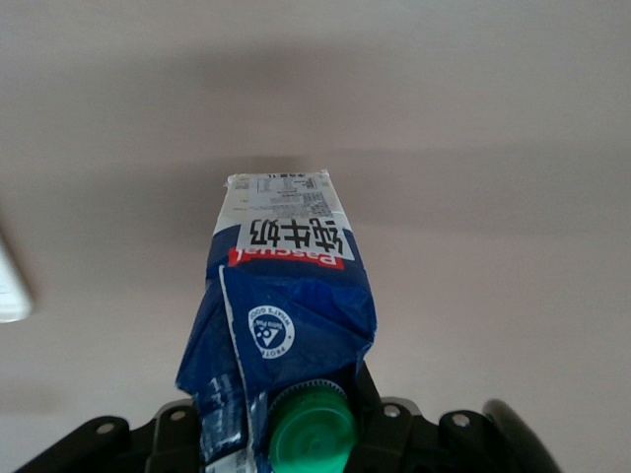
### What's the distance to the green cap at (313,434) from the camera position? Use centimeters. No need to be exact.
11 cm

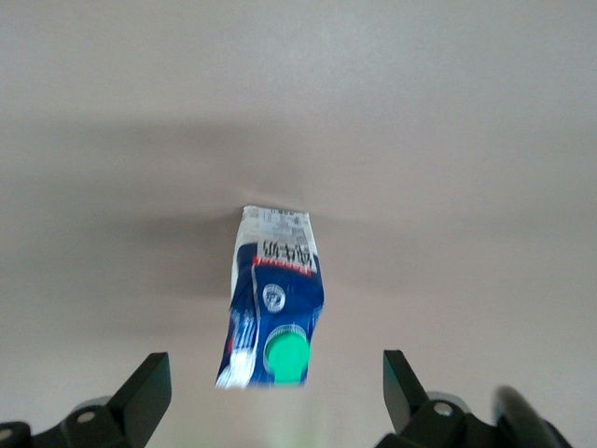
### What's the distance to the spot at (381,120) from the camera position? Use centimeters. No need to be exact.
39 cm

